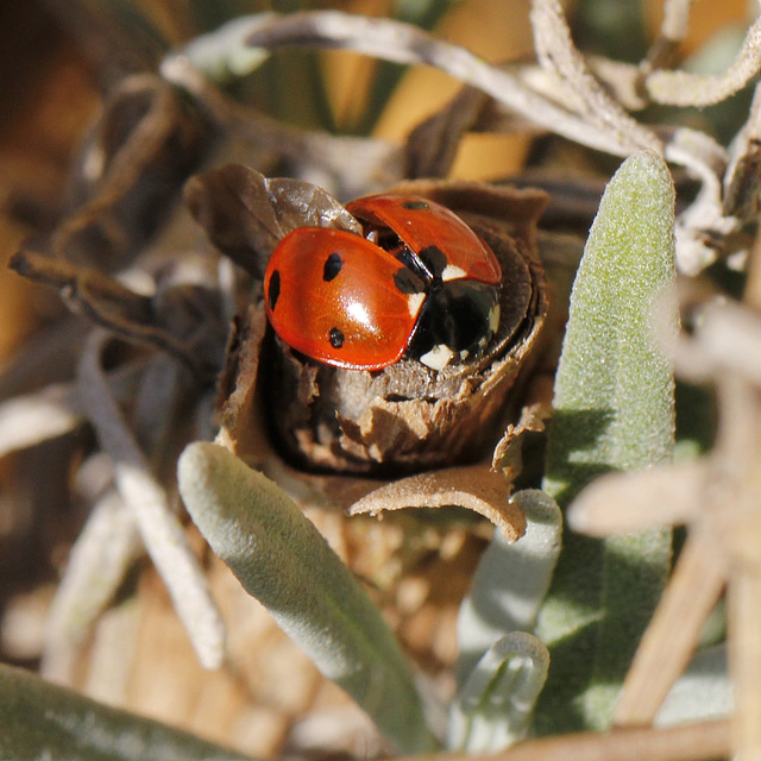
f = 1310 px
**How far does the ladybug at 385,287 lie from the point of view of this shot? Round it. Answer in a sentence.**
The distance between the lens and the ladybug at 385,287 is 0.04 metres.

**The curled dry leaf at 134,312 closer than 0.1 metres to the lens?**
Yep

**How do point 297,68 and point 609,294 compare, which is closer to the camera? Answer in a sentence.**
Between point 297,68 and point 609,294, the one that comes first in depth is point 609,294.

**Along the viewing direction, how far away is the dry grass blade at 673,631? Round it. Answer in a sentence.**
The dry grass blade at 673,631 is at a depth of 0.03 metres.

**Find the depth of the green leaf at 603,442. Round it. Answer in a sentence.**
Measured from the camera, the green leaf at 603,442 is 0.04 metres away.

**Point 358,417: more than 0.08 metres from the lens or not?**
Nope

